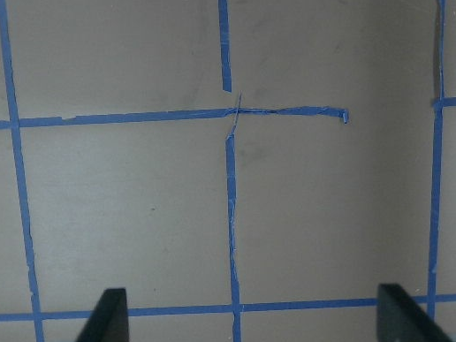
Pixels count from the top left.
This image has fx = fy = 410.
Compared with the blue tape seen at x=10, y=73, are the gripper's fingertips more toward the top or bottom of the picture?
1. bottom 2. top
1. bottom

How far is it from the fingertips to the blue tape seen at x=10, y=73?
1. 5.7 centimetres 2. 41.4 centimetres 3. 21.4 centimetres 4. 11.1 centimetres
2. 41.4 centimetres

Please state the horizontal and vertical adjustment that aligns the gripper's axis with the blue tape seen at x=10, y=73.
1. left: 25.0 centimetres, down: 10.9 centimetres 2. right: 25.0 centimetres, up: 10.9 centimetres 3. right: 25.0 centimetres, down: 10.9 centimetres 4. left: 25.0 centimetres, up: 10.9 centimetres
4. left: 25.0 centimetres, up: 10.9 centimetres

